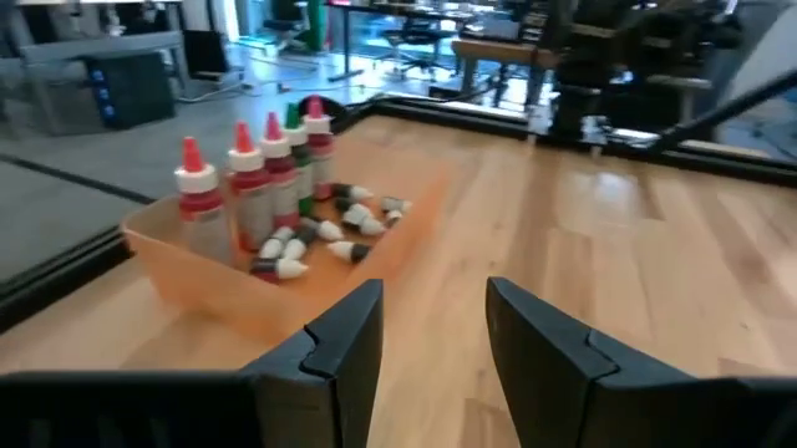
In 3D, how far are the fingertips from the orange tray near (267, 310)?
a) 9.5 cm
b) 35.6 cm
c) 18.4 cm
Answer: c
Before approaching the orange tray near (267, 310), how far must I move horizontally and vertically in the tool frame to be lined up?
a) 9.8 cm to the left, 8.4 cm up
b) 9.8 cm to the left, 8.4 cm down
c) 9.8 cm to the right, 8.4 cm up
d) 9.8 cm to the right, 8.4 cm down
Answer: b
